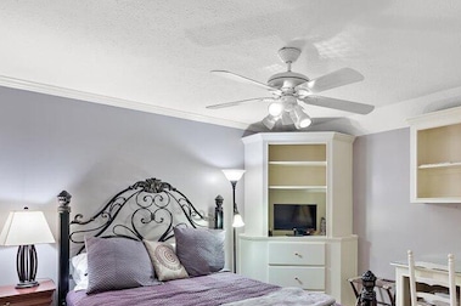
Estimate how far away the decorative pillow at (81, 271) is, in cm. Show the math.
Edges: (78, 254), (81, 290)
Actual size ≈ 32.7 cm
Apparent size = √((81 − 78)² + (290 − 254)²) = 36 px
Focal length ≈ 350 px
Distance from the camera = focal length × actual size / apparent size = 350 × 32.7 / 36 = 317.9 cm
